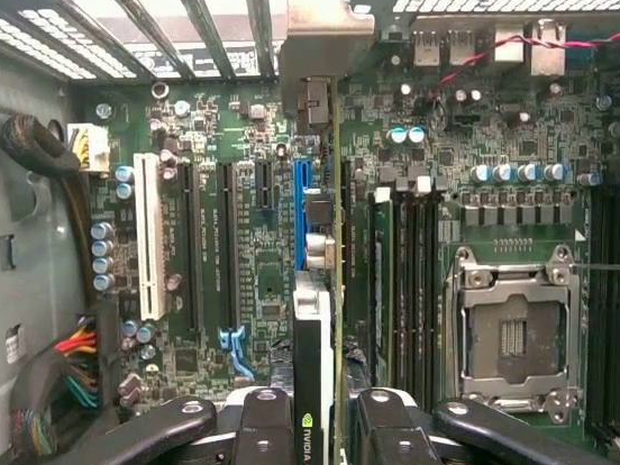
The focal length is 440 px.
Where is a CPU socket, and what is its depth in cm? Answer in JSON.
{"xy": [520, 310], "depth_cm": 24.4}
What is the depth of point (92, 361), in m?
0.22
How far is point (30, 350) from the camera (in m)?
0.20
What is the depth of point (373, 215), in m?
0.23
